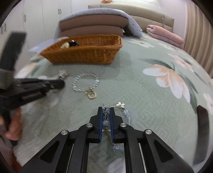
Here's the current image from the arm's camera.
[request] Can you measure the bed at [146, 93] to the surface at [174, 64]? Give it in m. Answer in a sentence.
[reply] In the real scene, the bed at [146, 93] and the surface at [174, 64] are separated by 0.289 m, point to point.
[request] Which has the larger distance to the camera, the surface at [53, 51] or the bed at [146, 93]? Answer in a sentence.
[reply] Of the surface at [53, 51] and the bed at [146, 93], the one with the larger depth is the surface at [53, 51].
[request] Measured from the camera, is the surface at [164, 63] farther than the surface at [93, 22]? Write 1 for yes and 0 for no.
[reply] 0
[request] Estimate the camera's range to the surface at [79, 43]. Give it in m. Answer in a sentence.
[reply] From the viewpoint of this photo, the surface at [79, 43] is 0.321 m away.
